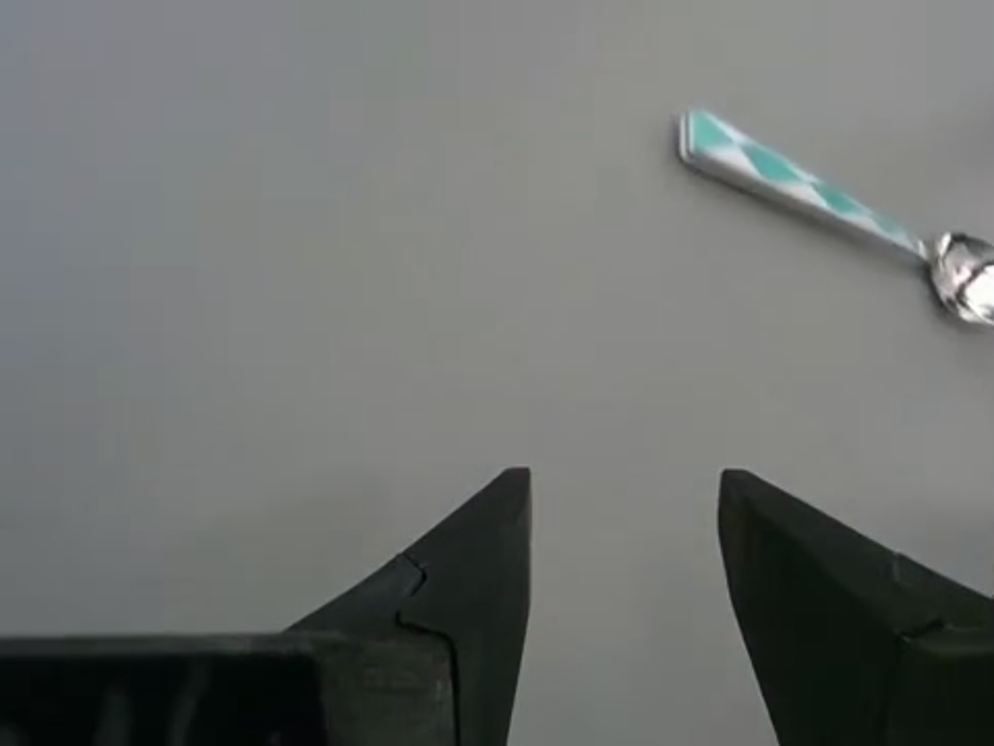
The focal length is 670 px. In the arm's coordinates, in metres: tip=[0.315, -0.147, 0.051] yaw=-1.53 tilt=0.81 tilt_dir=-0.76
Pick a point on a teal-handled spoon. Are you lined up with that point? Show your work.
Teal-handled spoon: at (982, 280)
Going straight down, the gripper lands at: (467, 498)
Offset right in the image ≈ 0.228 m
Offset up in the image ≈ 0.090 m
Image right, in the arm's axes = (cos(yaw), sin(yaw)) = (cos(-1.53), sin(-1.53)) = (0.041, -0.999)
Image up, in the arm's axes = (-sin(yaw), cos(yaw)) = (0.999, 0.041)
Move = offset right · image right + offset up · image up = 0.228 · (0.041, -0.999) + 0.090 · (0.999, 0.041) = (0.099, -0.224) m
Goal = tip + move = (0.315, -0.147) + (0.099, -0.224) = (0.414, -0.371) m
Distance to move = √(0.099² + (-0.224)²) = 0.245 m
Lined up (within 0.02 m)? 0.245 ≥ 0.02, so no
